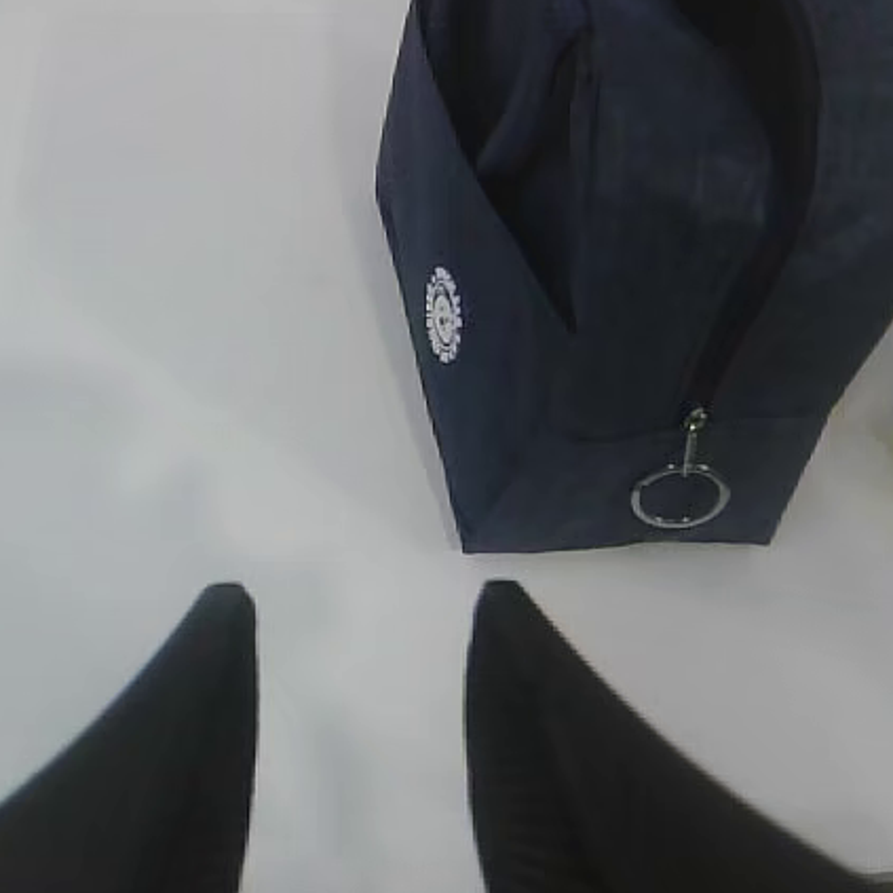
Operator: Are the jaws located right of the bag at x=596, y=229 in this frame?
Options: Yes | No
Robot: No
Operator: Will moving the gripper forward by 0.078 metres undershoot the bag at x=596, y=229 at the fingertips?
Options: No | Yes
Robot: Yes
